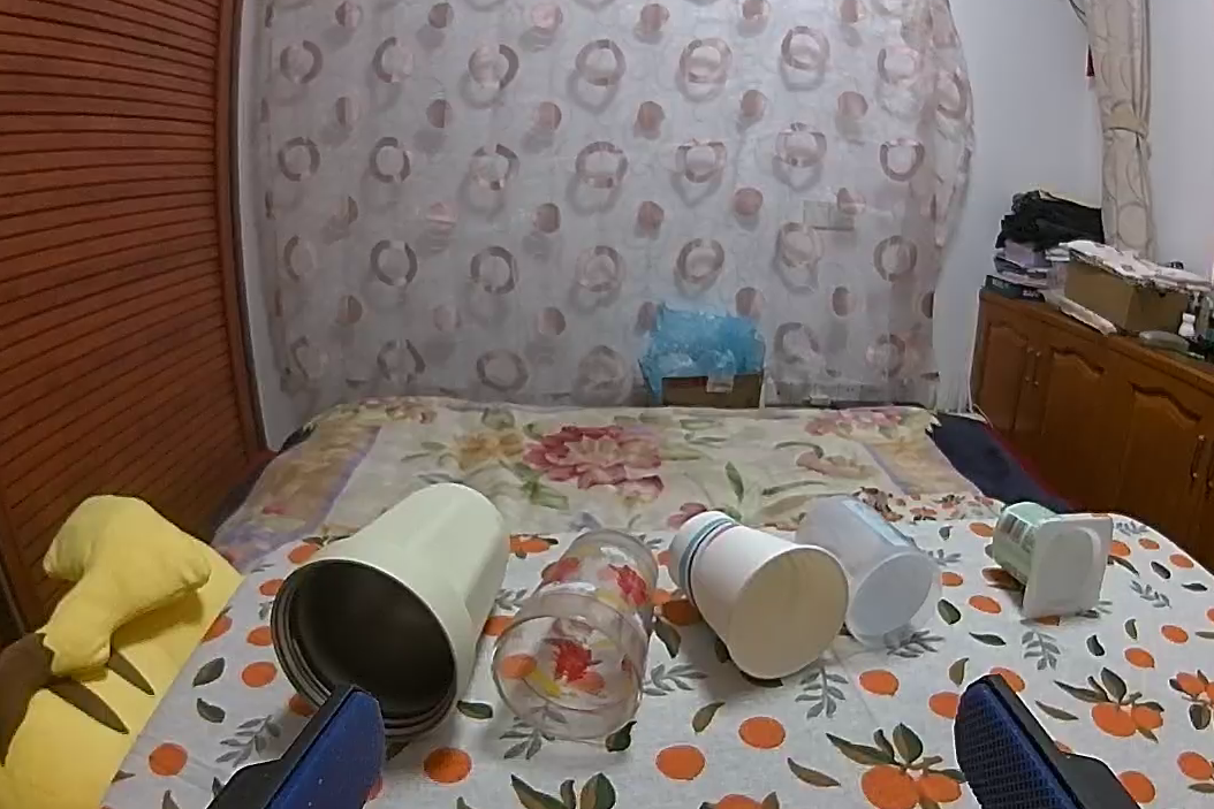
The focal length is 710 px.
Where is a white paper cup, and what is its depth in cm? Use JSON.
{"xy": [775, 600], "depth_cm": 32.7}
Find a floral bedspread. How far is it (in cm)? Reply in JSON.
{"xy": [558, 470], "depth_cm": 126.9}
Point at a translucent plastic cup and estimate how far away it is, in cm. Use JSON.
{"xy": [570, 651], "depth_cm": 30.4}
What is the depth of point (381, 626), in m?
0.327
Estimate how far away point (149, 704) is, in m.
0.432
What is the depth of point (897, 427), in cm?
153.8
